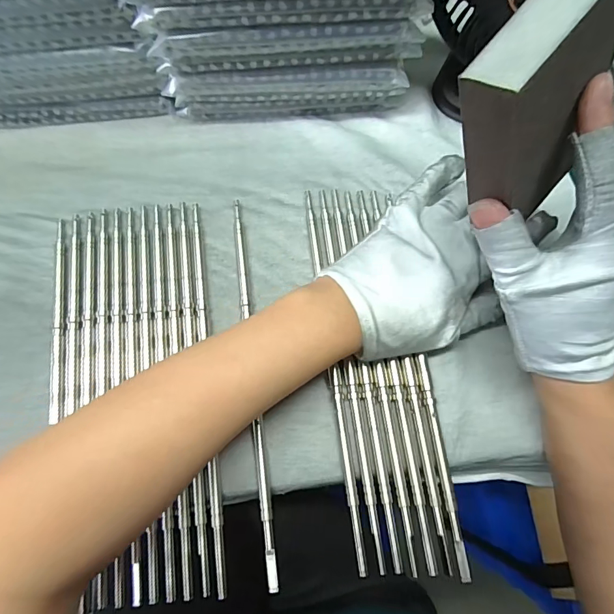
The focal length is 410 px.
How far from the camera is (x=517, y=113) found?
14.8 centimetres

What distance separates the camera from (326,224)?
0.31m

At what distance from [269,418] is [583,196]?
0.21 meters

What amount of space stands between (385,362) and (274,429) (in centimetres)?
8.7

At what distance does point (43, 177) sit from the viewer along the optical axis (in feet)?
1.09

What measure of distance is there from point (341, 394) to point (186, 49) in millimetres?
256

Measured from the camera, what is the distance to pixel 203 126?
348 mm

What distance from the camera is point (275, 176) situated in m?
0.33

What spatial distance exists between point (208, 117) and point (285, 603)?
41.4 centimetres

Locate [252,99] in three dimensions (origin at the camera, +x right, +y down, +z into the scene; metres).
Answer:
(-0.044, -0.169, 0.332)

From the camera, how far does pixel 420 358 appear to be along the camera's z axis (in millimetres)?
279

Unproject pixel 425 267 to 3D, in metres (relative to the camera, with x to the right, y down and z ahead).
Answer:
(0.073, -0.024, 0.253)

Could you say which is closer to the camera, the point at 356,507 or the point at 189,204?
the point at 356,507

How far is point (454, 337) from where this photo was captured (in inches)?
10.41

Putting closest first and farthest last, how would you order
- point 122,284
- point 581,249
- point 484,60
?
1. point 484,60
2. point 581,249
3. point 122,284

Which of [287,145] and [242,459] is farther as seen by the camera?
[287,145]

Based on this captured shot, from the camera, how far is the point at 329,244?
30.8 centimetres

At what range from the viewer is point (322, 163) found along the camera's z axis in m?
0.34

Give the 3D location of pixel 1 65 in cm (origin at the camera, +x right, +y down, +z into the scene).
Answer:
(-21.7, -17.2, 29.0)

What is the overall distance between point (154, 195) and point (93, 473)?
0.746ft

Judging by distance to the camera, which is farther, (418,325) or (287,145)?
(287,145)

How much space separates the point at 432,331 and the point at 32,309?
0.28m

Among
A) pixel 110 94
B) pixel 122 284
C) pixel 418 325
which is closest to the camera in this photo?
pixel 418 325
